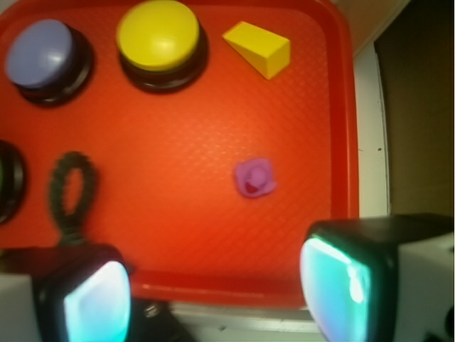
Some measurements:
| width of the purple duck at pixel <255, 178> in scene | 1.6 inches |
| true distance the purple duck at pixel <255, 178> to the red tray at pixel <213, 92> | 4.1 inches |
